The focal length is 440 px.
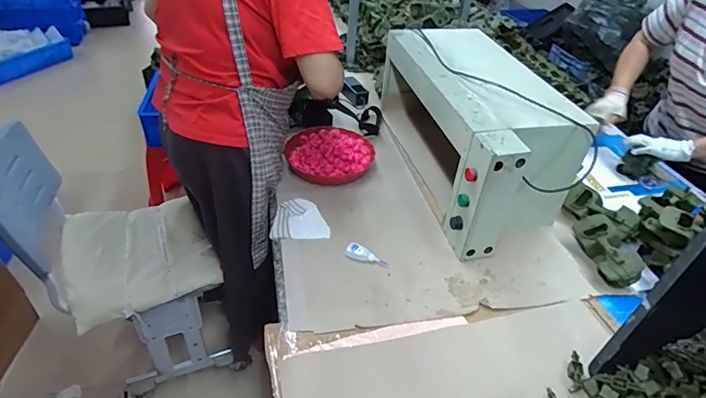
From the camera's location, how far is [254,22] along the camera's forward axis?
2.917ft

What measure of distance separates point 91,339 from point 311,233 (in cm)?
109.5

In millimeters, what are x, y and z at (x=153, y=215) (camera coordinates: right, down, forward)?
(-615, 50, 1357)

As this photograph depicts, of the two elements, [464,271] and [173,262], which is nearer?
[464,271]

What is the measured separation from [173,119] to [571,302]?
36.38 inches

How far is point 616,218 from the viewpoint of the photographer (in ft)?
3.39

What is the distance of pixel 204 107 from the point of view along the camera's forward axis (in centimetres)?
93.3

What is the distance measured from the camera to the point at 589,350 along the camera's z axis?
81.1 centimetres

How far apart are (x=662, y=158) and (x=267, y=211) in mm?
1098

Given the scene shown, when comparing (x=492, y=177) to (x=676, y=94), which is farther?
(x=676, y=94)

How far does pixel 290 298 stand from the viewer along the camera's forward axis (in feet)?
2.90

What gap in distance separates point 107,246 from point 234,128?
0.63 m

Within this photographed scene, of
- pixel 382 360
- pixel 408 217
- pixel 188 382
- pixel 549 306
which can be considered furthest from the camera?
pixel 188 382

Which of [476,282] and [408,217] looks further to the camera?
[408,217]

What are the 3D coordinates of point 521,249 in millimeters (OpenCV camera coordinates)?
(391, 117, 1020)

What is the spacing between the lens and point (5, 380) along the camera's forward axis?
1424 millimetres

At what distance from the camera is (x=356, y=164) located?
119.6 centimetres

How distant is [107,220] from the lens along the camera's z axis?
1303mm

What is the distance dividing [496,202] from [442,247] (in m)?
0.19

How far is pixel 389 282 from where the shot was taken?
0.93m

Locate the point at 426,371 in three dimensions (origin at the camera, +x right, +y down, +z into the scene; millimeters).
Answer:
(126, 297, 756)

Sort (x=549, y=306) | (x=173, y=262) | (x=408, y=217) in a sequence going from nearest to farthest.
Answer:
1. (x=549, y=306)
2. (x=408, y=217)
3. (x=173, y=262)

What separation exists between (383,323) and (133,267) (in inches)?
31.28
